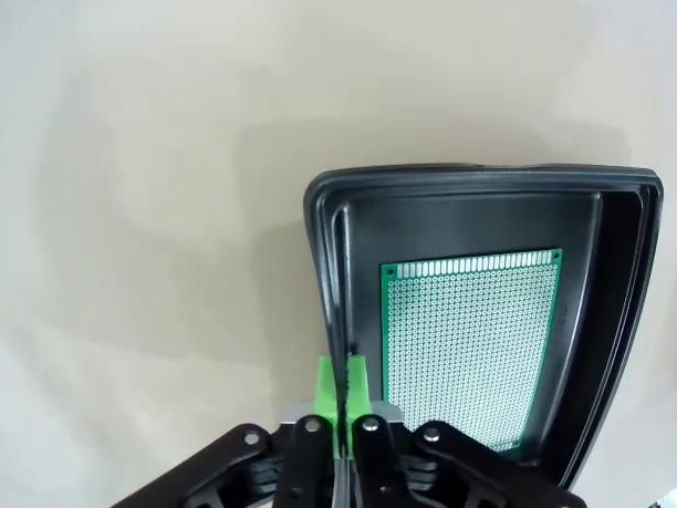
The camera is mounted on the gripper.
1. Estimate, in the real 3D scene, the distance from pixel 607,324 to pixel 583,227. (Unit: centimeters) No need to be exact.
Approx. 4 cm.
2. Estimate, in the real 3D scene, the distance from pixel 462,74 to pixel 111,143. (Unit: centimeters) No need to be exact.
Approx. 13 cm.
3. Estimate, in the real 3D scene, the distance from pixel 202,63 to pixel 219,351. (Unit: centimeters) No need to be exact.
Approx. 11 cm.
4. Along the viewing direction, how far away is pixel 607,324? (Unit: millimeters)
Approx. 140 mm.
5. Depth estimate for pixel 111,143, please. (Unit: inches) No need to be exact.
Approx. 5 in.
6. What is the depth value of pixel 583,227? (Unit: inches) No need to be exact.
Approx. 5 in.
